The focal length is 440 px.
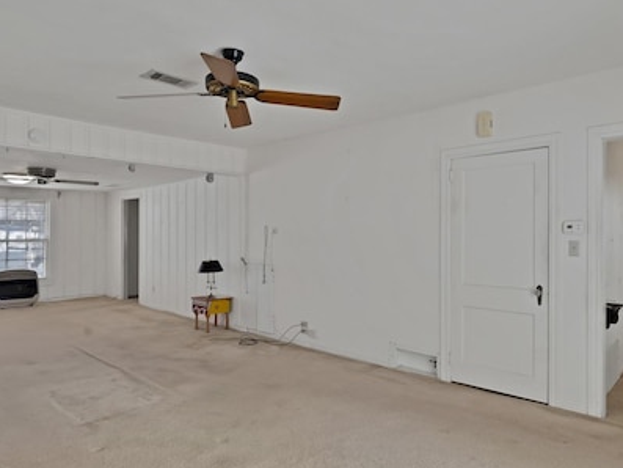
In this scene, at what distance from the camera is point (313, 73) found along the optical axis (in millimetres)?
3254

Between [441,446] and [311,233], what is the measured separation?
9.82 feet

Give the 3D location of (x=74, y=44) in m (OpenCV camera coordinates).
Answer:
(-1.48, -1.18, 2.85)

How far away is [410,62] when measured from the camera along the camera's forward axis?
3.06 m

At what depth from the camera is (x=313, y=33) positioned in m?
2.66

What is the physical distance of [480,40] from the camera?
272cm

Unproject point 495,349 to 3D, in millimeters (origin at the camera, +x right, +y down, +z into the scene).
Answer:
(1581, 993, 3737)

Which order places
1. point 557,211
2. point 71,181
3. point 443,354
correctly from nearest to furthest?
point 557,211 → point 443,354 → point 71,181

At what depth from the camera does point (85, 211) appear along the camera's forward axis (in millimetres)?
9892

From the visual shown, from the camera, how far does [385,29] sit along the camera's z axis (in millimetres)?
2593

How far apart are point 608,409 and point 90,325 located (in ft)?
21.8

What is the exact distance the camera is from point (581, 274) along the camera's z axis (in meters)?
3.27

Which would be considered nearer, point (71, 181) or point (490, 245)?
point (490, 245)

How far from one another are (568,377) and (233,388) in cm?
274

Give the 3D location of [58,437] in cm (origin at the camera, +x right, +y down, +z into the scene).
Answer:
(-167, 135, 297)

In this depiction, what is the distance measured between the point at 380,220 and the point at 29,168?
16.5 feet

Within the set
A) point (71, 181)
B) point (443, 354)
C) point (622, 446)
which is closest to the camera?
point (622, 446)

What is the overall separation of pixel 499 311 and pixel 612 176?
1.59 meters

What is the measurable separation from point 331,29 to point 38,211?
890cm

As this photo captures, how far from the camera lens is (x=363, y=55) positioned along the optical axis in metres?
2.97

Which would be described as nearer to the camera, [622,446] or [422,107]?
[622,446]

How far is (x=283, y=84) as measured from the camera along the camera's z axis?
136 inches

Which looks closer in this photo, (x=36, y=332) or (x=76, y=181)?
(x=36, y=332)
